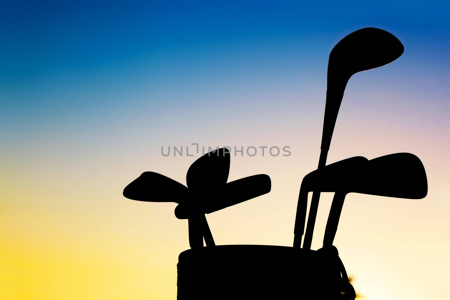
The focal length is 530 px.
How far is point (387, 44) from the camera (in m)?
0.672
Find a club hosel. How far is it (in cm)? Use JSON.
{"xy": [330, 117], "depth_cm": 70.1}
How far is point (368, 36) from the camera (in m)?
0.664
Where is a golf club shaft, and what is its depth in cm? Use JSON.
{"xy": [324, 153], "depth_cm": 70.2}
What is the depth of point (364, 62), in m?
0.688
